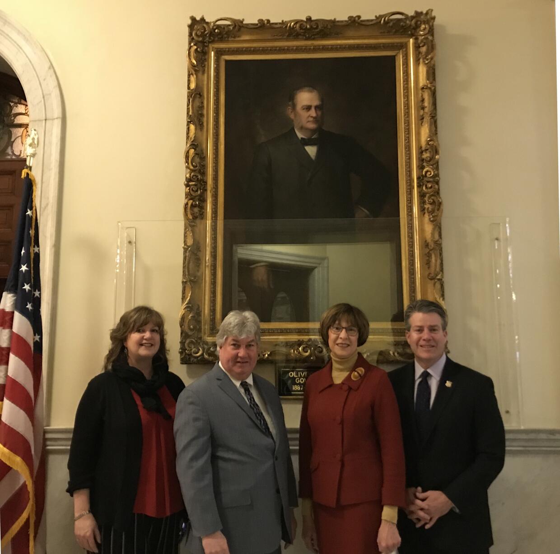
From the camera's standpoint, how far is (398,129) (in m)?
3.56

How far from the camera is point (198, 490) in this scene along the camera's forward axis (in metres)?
2.18

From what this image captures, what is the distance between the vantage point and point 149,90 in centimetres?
372

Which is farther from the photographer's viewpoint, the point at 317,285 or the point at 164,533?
the point at 317,285

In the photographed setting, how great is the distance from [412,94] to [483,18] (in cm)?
77

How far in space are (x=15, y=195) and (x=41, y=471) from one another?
6.96 ft

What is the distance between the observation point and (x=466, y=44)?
3666mm

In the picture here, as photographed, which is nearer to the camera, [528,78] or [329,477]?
[329,477]

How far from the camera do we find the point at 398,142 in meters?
3.55

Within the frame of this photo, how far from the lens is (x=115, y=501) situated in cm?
243

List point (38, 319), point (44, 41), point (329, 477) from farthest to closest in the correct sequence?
point (44, 41), point (38, 319), point (329, 477)

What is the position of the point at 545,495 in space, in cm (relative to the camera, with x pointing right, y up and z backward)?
(159, -131, -317)

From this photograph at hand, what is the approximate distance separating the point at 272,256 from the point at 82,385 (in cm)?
148

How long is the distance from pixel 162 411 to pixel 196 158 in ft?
5.71

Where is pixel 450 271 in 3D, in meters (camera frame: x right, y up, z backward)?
(1.10, 0.04, -3.42)

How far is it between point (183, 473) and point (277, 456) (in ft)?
1.37

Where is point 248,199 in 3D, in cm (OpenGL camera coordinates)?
(-21, 52, -354)

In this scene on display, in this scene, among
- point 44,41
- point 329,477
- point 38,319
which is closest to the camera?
point 329,477

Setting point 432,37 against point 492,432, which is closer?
point 492,432

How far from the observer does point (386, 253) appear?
3387 mm

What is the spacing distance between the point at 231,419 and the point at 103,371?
0.99m

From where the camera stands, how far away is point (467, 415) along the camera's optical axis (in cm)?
242

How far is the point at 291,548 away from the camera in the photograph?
3.18 m
